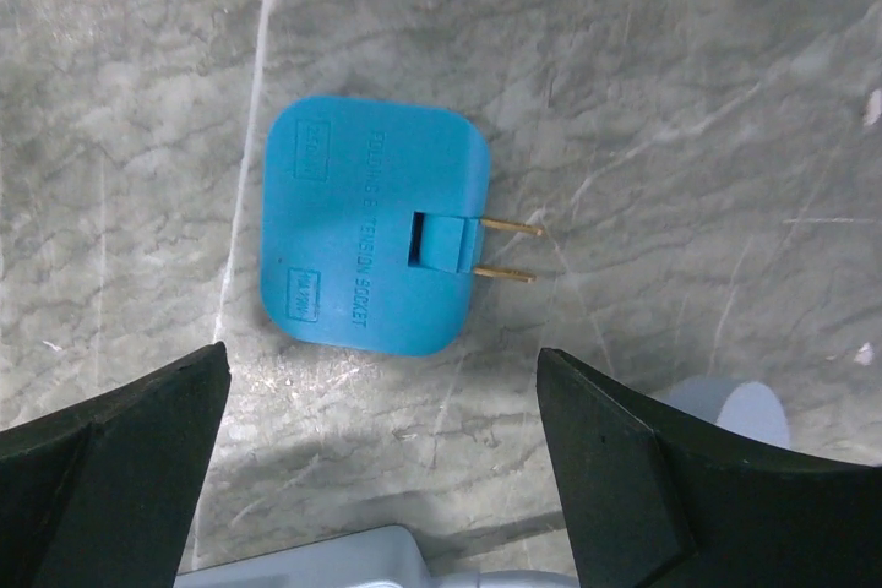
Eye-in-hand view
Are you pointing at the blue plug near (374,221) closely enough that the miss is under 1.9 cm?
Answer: Nope.
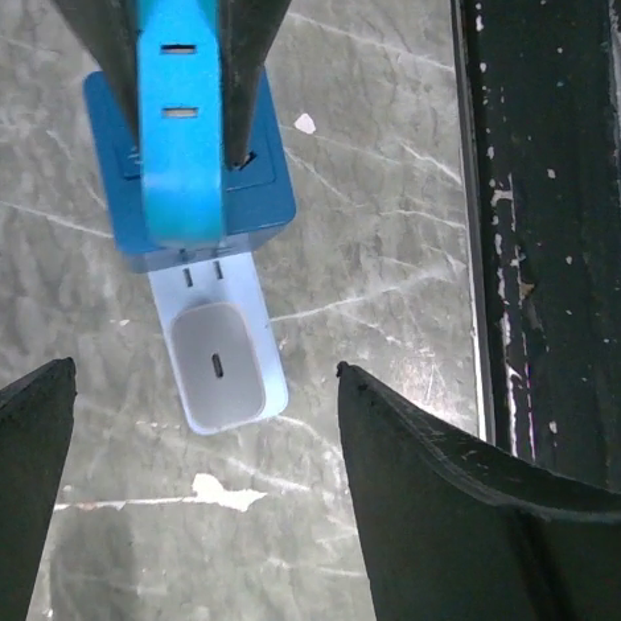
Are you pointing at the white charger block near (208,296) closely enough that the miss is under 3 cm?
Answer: Nope.
